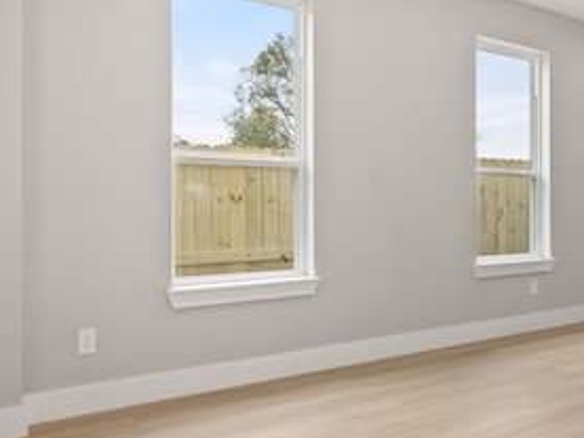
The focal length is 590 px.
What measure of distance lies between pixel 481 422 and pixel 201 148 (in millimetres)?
2095

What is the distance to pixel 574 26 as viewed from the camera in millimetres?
4980

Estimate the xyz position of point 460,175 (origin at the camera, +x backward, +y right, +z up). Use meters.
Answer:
(-4.26, 1.28, 0.32)

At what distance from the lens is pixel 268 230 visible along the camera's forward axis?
3.63 m

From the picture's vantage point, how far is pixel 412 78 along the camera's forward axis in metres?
4.02

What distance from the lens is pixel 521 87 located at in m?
4.76

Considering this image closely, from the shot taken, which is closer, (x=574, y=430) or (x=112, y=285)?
(x=574, y=430)

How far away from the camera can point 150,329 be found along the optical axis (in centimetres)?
316

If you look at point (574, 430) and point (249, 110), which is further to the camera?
point (249, 110)

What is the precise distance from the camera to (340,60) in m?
3.74

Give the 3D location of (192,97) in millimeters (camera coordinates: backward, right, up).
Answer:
(-3403, -544, 692)

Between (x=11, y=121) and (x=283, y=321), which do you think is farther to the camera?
(x=283, y=321)

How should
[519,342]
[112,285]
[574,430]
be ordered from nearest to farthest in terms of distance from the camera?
[574,430] < [112,285] < [519,342]

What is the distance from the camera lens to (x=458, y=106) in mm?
4242

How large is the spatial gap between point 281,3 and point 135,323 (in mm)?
2081

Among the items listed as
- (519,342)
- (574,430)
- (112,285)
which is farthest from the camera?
(519,342)

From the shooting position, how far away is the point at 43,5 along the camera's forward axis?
2922 millimetres

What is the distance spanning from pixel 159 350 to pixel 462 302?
226cm

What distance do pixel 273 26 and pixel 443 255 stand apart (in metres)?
1.98

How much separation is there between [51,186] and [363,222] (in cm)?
186

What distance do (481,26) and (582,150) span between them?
1555 millimetres

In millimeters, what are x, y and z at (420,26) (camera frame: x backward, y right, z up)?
(-4078, 932, 1376)

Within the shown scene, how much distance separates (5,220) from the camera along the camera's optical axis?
8.93ft
